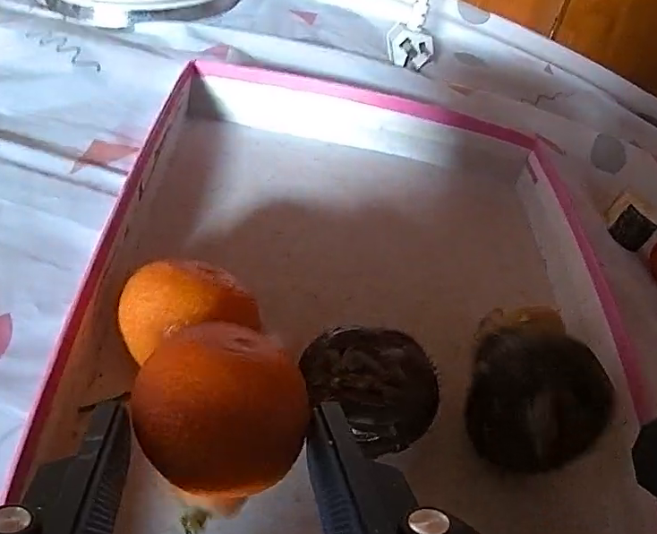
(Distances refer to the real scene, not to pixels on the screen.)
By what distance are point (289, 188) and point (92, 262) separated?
0.110 metres

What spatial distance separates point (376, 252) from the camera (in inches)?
8.91

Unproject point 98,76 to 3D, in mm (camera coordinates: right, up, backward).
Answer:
(-123, 106, -271)

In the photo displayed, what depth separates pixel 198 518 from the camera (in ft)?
0.440

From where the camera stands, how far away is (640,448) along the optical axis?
0.109 metres

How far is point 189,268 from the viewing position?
150 millimetres

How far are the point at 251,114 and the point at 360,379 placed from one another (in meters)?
0.162

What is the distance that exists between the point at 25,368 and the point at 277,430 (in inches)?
3.83

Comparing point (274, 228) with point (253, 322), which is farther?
point (274, 228)

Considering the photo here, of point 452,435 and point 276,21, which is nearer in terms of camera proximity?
point 452,435

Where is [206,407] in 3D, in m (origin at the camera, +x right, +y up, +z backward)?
(-0.022, -0.026, -0.099)

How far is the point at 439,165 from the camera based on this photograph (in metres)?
0.286

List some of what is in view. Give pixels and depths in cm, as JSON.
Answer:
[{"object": "pink-rimmed white tray", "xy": [570, 218], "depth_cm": 24.1}]

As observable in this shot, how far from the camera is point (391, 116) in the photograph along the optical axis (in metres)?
0.270

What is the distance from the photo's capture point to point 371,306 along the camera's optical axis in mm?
205

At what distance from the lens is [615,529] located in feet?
0.524

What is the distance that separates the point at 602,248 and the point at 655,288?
1.70 inches

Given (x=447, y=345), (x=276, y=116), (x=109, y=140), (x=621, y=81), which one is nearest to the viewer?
(x=447, y=345)
